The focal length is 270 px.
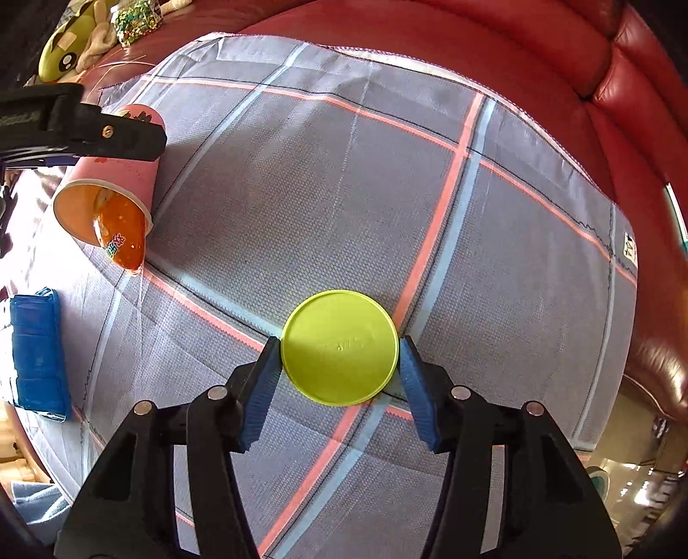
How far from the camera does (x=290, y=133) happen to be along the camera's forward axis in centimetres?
15.4

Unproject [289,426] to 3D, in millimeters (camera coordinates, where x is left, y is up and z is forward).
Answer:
(26, -76, 118)

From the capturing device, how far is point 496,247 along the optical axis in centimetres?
13.7

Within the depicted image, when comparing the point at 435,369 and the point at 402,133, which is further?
the point at 402,133

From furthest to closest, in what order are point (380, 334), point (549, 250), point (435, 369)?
point (549, 250) > point (380, 334) > point (435, 369)

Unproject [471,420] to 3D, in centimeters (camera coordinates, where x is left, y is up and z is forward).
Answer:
(-3.8, -4.1, 6.1)

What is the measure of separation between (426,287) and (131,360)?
18.4 cm

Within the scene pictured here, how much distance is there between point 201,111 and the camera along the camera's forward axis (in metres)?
0.16

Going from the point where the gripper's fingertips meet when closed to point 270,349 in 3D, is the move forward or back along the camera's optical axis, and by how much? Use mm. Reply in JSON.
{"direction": "back", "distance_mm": 25}

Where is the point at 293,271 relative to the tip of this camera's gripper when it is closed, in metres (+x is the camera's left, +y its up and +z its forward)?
(0.025, 0.039, 0.005)

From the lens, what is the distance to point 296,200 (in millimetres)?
143

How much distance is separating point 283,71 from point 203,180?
12.1 centimetres

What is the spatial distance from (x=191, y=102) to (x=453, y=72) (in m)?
0.23

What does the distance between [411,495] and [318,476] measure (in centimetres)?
5.5

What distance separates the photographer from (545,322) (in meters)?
0.13

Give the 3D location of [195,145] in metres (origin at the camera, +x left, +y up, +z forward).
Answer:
(0.106, 0.096, 0.155)

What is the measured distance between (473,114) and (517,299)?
0.14m

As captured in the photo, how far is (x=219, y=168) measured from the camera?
0.15 m

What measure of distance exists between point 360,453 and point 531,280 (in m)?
0.14

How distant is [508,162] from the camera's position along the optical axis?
150 millimetres

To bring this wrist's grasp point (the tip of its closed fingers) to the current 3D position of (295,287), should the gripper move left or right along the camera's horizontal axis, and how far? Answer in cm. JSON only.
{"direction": "left", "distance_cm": 2.4}

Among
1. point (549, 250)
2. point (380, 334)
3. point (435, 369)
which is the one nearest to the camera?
point (435, 369)

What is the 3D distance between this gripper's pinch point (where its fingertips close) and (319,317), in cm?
2.4

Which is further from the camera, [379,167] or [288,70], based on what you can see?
[288,70]

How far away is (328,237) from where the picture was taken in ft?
0.45

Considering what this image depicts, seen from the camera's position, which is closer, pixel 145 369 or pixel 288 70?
pixel 145 369

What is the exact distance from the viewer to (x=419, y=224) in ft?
0.46
